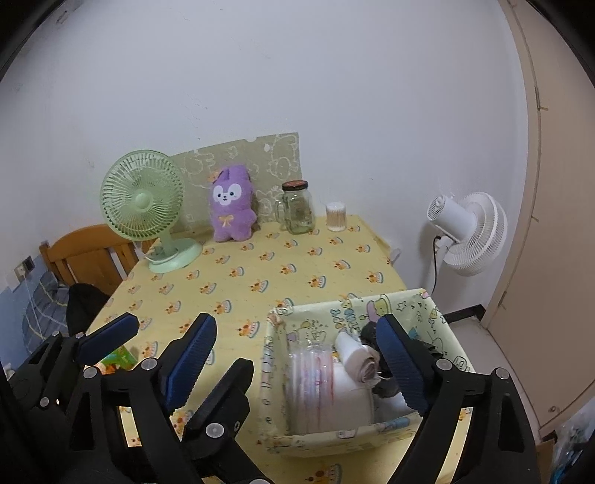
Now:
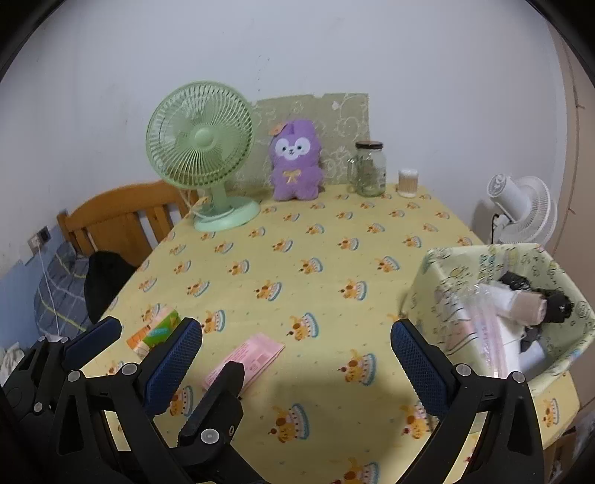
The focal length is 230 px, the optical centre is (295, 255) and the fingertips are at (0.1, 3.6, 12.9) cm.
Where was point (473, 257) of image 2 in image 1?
[323, 312]
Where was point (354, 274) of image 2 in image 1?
[253, 315]
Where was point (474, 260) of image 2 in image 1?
[325, 314]
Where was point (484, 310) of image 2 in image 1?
[323, 364]
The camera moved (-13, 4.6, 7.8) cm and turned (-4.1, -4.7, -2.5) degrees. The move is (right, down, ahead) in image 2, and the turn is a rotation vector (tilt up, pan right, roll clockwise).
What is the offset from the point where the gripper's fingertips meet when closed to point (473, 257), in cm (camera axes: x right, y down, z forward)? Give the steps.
Same point in image 1: (323, 312)
Lens distortion: too large to triangulate
Depth ≈ 18.0 cm
Right of the camera ≈ 17.9 cm
Down from the camera ≈ 0.2 cm
Offset = (right, down, depth) − fingertips = (17.9, 0.2, 18.0) − (0.1, 3.6, 12.9) = (17.8, -3.4, 5.1) cm
Would the fingertips close on that exact spot? no
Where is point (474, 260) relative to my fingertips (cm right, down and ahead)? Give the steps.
Same point in image 1: (325, 314)
Lens distortion: too large to triangulate
Depth ≈ 18.1 cm
Right of the camera ≈ 18.2 cm
Down from the camera ≈ 0.5 cm
Offset = (right, down, depth) − fingertips = (18.2, 0.5, 18.1) − (0.1, 3.6, 12.9) = (18.1, -3.1, 5.2) cm
Would the fingertips close on that exact spot? no
